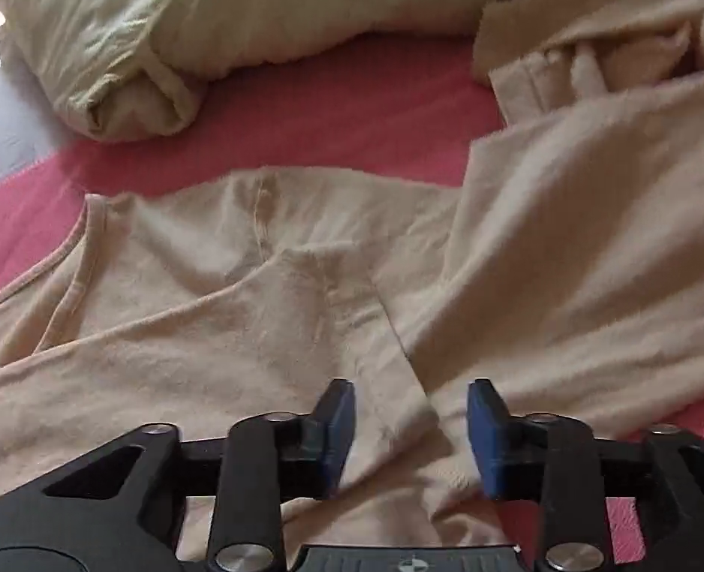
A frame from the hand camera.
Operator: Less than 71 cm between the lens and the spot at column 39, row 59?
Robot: yep
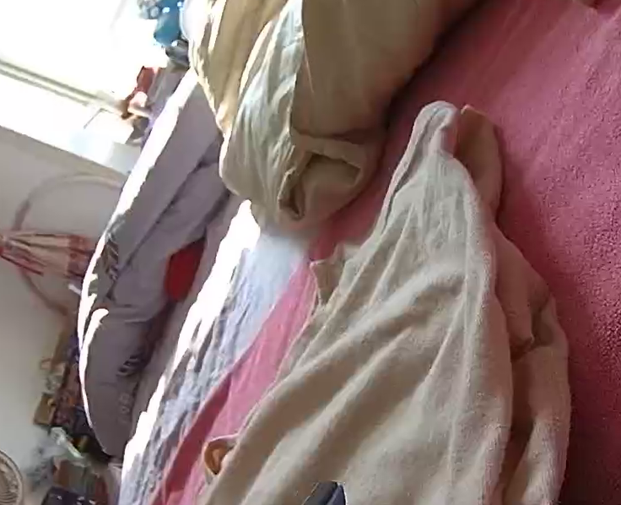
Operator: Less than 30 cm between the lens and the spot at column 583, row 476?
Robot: yep
